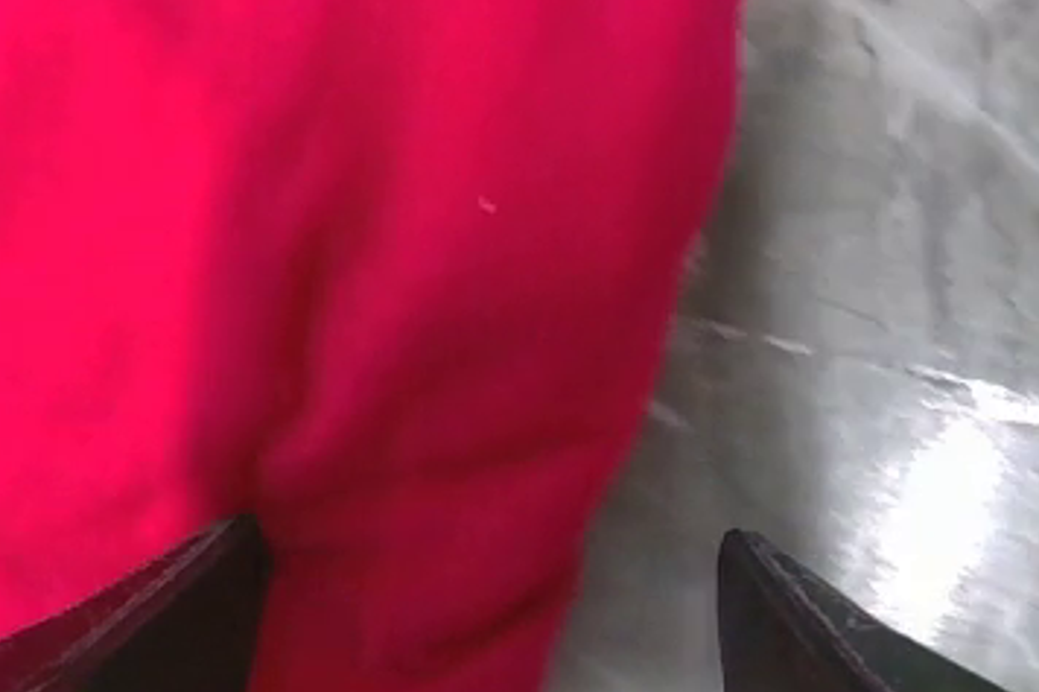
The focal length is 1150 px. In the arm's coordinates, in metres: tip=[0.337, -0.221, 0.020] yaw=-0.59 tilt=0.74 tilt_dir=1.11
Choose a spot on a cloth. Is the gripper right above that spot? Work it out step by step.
Cloth: pixel (150, 124)
Spot straight below the gripper: (487, 557)
Error right in the image ≈ -0.039 m
Error up in the image ≈ 0.053 m
Image right, in the arm's axes = (cos(yaw), sin(yaw)) = (cos(-0.59), sin(-0.59)) = (0.831, -0.556)
Image up, in the arm's axes = (-sin(yaw), cos(yaw)) = (0.556, 0.831)
Move = error right × image right + error up × image up = -0.039 × (0.831, -0.556) + 0.053 × (0.556, 0.831) = (-0.003, 0.066) m
New position = tip + move = (0.337, -0.221) + (-0.003, 0.066) = (0.334, -0.155) m
Length of the move = √((-0.003)² + 0.066²) = 0.066 m
Lined up (within 0.02 m)? 0.066 ≥ 0.02, so no
